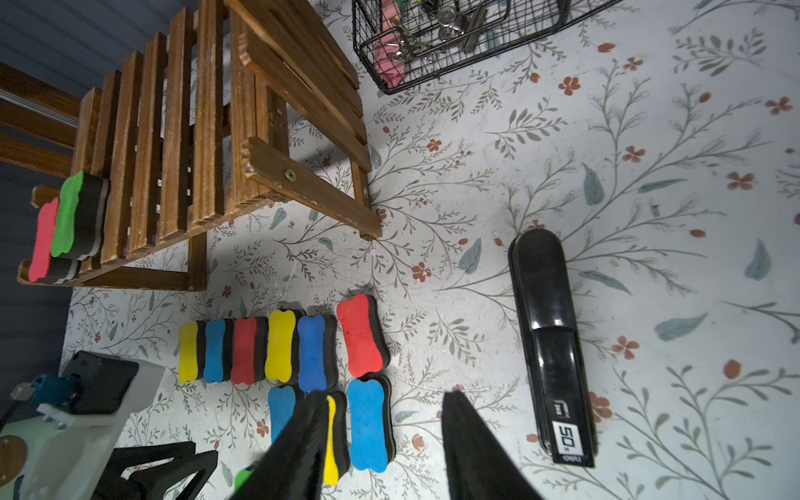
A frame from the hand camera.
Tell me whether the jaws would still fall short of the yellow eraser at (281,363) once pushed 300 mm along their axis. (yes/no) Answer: No.
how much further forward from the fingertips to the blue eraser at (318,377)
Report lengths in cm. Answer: Around 13.7 cm.
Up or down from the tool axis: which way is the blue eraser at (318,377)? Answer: Down.
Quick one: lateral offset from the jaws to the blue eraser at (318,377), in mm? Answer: Left: 72 mm.
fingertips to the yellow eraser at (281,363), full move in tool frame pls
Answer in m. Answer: Left: 0.118 m, down: 0.161 m, forward: 0.160 m.
